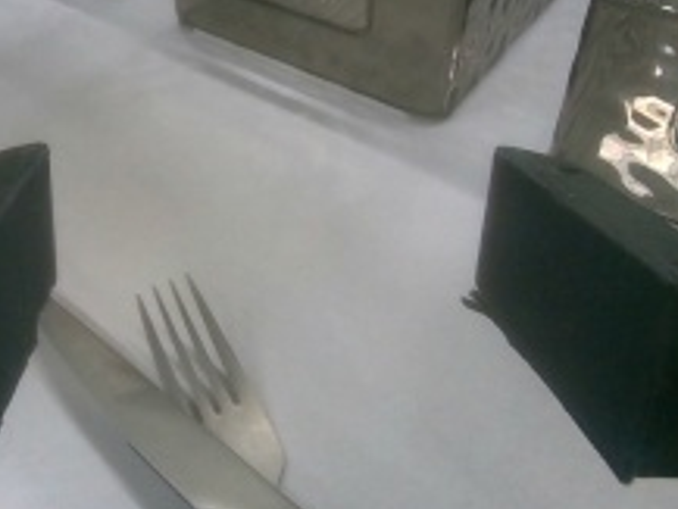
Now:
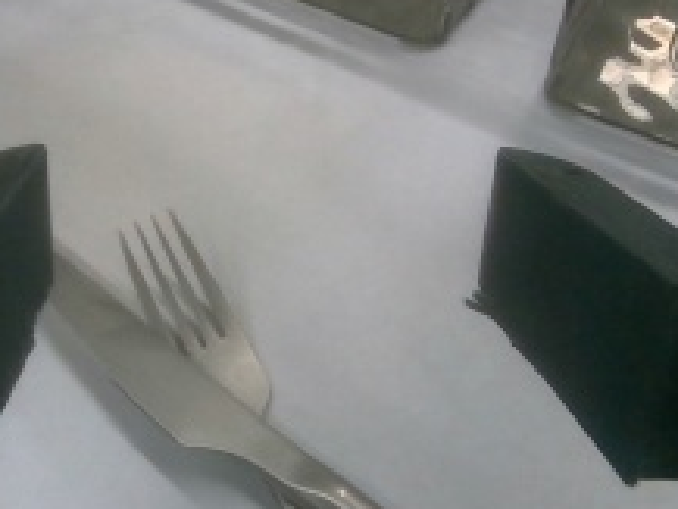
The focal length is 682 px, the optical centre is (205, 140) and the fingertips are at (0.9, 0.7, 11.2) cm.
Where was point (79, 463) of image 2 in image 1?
out of view
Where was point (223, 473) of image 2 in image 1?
out of view
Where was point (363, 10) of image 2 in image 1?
[371, 83]
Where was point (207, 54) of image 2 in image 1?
[220, 122]
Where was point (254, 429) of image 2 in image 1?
[268, 497]
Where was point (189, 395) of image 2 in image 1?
[203, 460]
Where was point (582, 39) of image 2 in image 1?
[583, 117]
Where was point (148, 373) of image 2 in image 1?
[165, 439]
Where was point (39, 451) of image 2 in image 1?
out of view
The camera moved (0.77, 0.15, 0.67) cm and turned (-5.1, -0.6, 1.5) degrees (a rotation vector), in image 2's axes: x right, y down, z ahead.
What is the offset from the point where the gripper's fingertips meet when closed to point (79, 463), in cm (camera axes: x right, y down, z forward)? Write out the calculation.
Same point in image 1: out of view, so can't triangulate
Estimated depth ≈ 17.6 cm
Right of the camera = (x - centre x) * depth / focal length = (79 - 205) * 17.6 / 682 = -3.3 cm
Down from the camera = (y - centre y) * depth / focal length = (463 - 140) * 17.6 / 682 = 8.3 cm
From the fingertips = (right, down, depth) - fingertips = (-3.3, 8.3, 17.6) - (0.9, 0.7, 11.2) = (-4.2, 7.6, 6.4) cm
Is that point where the fingertips would close? no
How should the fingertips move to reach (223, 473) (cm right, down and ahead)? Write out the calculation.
Same point in image 1: out of view, so can't triangulate
Estimated depth ≈ 17.0 cm
Right of the camera = (x - centre x) * depth / focal length = (223 - 205) * 17.0 / 682 = 0.4 cm
Down from the camera = (y - centre y) * depth / focal length = (473 - 140) * 17.0 / 682 = 8.3 cm
From the fingertips = (right, down, depth) - fingertips = (0.4, 8.3, 17.0) - (0.9, 0.7, 11.2) = (-0.5, 7.6, 5.8) cm
Is that point where the fingertips would close? no
